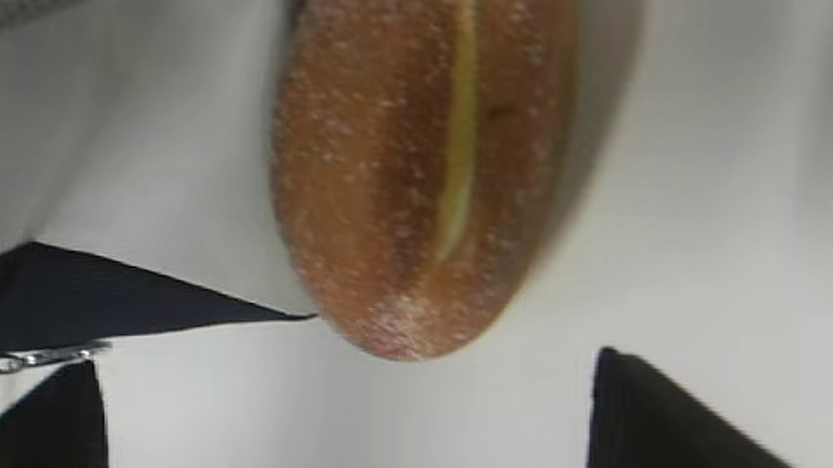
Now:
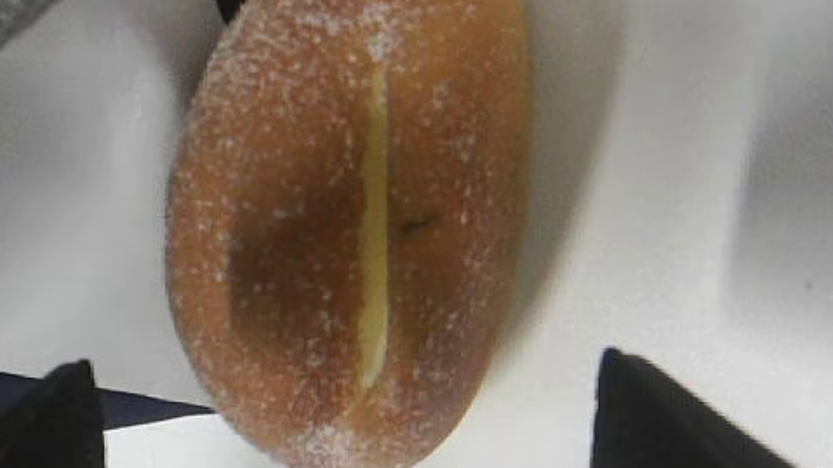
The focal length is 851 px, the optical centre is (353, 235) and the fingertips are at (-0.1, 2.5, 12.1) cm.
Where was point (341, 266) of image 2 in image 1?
[431, 150]
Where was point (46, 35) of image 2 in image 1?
out of view
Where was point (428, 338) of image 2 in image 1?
[503, 209]
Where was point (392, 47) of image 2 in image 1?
out of view
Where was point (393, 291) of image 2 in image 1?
[479, 165]
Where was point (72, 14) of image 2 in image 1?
out of view
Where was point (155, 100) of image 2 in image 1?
[269, 16]
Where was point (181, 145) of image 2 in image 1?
[293, 51]
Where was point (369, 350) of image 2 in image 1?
[445, 228]
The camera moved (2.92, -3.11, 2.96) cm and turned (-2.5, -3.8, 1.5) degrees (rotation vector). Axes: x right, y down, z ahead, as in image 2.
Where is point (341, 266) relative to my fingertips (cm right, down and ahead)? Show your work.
Same point in image 1: (431, 150)
Lens distortion: small
With the camera's turn undone = (431, 150) rotated by (2.5, 3.8, -1.5) degrees = (486, 109)
Parallax in y = 109 - 266 = -157 px
Pixels from centre = 109 - 235 = -126 px
Depth = (focal length * move down - pixels from centre * move ahead) / parallax = (851 * (-3.11) - (-126) * 2.96) / (-157) = (-2646.61 - (-372.96)) / (-157) = -2273.65 / (-157) = 14.5 cm
Right of the camera = (x - centre x) * depth / focal length = (341 - 353) * 14.5 / 851 = -0.2 cm
Down from the camera = (y - centre y) * depth / focal length = (266 - 235) * 14.5 / 851 = 0.5 cm
Offset = (right, down, depth) - fingertips = (-0.2, 0.5, 14.5) - (-0.1, 2.5, 12.1) = (-0.1, -2.0, 2.4) cm
Would closing now pinch that exact spot? no
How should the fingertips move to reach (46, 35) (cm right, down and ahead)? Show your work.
Same point in image 1: out of view, so can't triangulate
Estimated depth ~ 14.8 cm
Right of the camera = (x - centre x) * depth / focal length = (46 - 353) * 14.8 / 851 = -5.3 cm
Down from the camera = (y - centre y) * depth / focal length = (35 - 235) * 14.8 / 851 = -3.5 cm
Offset = (right, down, depth) - fingertips = (-5.3, -3.5, 14.8) - (-0.1, 2.5, 12.1) = (-5.2, -6.0, 2.7) cm
Would closing now pinch that exact spot? no
